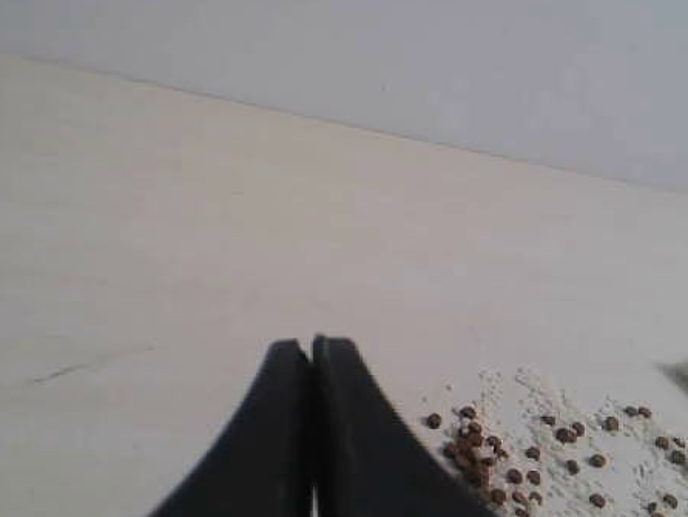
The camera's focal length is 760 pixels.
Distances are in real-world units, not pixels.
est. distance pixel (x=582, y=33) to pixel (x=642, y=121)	13 centimetres.
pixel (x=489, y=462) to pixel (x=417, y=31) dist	38 centimetres.
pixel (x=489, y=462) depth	41 centimetres.
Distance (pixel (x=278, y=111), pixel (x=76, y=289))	32 centimetres.
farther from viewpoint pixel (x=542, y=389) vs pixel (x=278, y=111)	Pixel (x=278, y=111).
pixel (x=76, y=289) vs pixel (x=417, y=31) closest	Pixel (x=76, y=289).
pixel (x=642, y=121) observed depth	75 centimetres.
